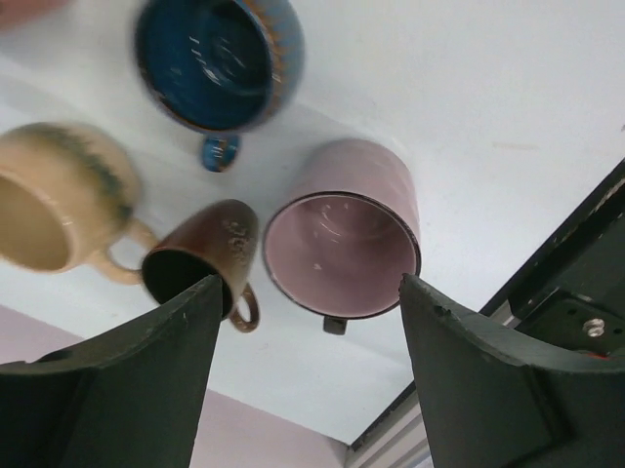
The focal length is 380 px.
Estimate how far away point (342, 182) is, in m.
0.193
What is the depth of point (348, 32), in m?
0.223
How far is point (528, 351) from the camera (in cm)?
7.4
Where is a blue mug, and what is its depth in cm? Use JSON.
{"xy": [217, 58], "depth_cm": 24.2}
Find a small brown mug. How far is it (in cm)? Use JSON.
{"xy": [200, 257], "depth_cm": 23.3}
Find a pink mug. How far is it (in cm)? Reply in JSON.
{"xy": [342, 239], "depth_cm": 28.2}
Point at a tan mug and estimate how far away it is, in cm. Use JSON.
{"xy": [54, 209], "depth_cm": 23.3}
